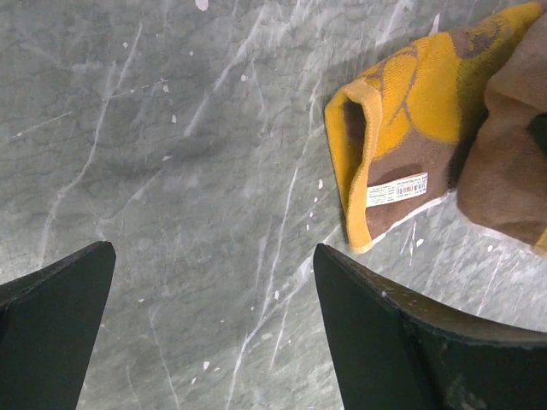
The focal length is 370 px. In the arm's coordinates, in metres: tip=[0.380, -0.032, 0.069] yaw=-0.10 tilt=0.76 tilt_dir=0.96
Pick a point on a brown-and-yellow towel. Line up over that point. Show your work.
Brown-and-yellow towel: at (508, 190)
Where the gripper would land: (167, 212)
Offset right in the image ≈ 0.214 m
Offset up in the image ≈ 0.008 m
Image right, in the arm's axes = (cos(yaw), sin(yaw)) = (cos(-0.10), sin(-0.10)) = (0.995, -0.100)
Image up, in the arm's axes = (-sin(yaw), cos(yaw)) = (0.100, 0.995)
Move = offset right · image right + offset up · image up = 0.214 · (0.995, -0.100) + 0.008 · (0.100, 0.995) = (0.214, -0.013) m
New position = tip + move = (0.380, -0.032) + (0.214, -0.013) = (0.594, -0.045) m
Length of the move = √(0.214² + (-0.013)²) = 0.214 m
Lined up before the move (within 0.02 m)? 0.214 ≥ 0.02, so no
